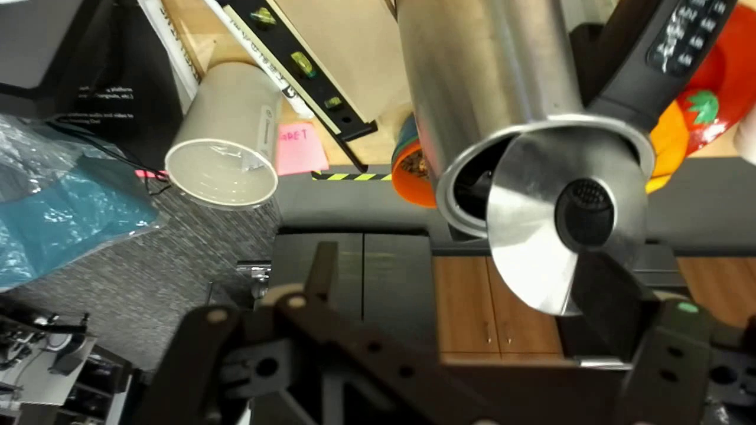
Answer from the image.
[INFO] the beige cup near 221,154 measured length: 14.2 centimetres
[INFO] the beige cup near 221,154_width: 8.5 centimetres
